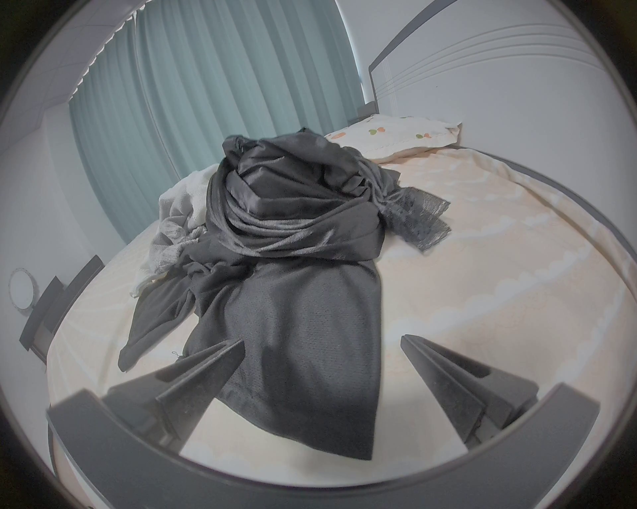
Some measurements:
distance from camera to point (292, 173) = 14.7cm
depth reading for point (277, 272) = 15.3cm
point (232, 329) distance from viewpoint = 11.7cm
Euclidean point (433, 116)–point (232, 329) = 69.8cm
